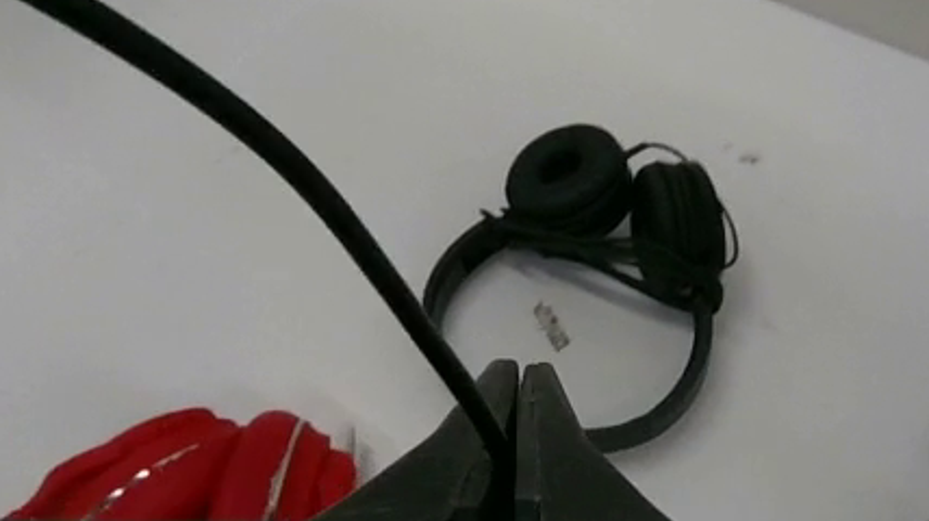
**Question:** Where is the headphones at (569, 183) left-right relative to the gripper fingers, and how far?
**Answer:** I need to move sideways to line up with the headphones at (569, 183), and the move is 1.3 centimetres right.

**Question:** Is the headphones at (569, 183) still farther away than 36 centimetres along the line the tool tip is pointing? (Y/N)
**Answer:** N

